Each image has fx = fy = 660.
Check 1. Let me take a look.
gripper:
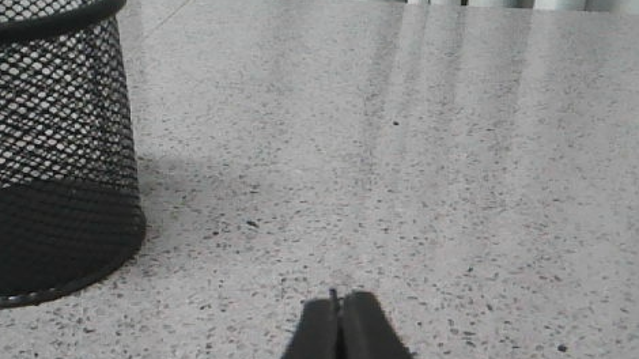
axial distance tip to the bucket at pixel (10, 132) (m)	0.096
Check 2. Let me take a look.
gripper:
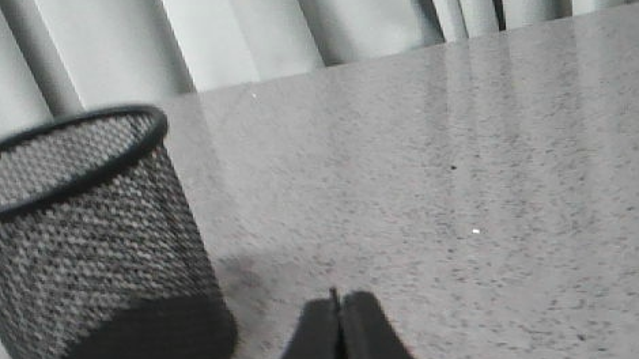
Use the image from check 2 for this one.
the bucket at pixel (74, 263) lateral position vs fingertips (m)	0.087 left
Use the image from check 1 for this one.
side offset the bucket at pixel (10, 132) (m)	0.099 left
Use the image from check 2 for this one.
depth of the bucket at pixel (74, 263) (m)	0.219
